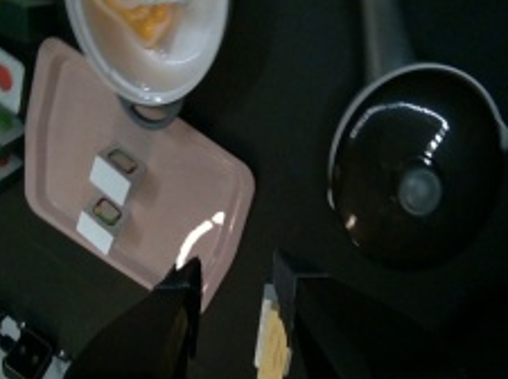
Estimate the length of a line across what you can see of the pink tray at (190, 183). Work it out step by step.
Real span ≈ 20.3 cm
Edge pixels: (28, 115), (234, 250)
Apparent span = √((234 - 28)² + (250 - 115)²) = 246 px
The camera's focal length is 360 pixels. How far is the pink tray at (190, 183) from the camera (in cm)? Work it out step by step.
Distance from the camera = focal length × real span / apparent span = 360 × 20.3 / 246 = 29.7 cm
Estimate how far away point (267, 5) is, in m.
0.25
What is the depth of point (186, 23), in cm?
24.4
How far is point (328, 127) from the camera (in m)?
0.26
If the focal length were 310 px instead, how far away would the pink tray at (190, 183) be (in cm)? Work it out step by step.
Distance from the camera = focal length × real span / apparent span = 310 × 20.3 / 246 = 25.6 cm
